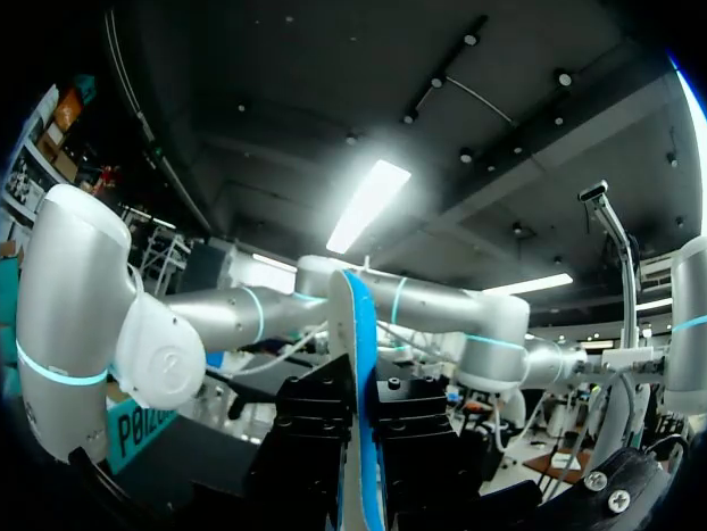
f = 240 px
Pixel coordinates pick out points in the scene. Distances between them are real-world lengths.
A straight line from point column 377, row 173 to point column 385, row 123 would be 0.49 m long.
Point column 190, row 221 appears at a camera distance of 3.84 m.
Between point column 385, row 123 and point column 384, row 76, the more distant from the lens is point column 385, row 123.
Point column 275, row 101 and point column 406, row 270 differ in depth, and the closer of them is point column 275, row 101.
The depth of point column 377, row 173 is 1.74 m.
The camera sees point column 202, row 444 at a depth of 0.42 m.
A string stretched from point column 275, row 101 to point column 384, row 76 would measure 1.01 m.
